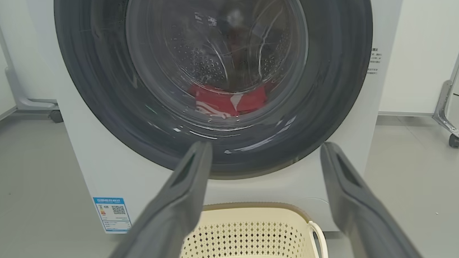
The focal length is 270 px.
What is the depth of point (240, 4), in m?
0.44
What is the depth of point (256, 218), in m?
0.57
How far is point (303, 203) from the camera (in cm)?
59.5
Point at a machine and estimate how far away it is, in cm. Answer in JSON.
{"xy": [214, 12], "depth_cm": 45.3}
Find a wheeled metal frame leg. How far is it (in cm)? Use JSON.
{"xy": [458, 136], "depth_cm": 106.0}
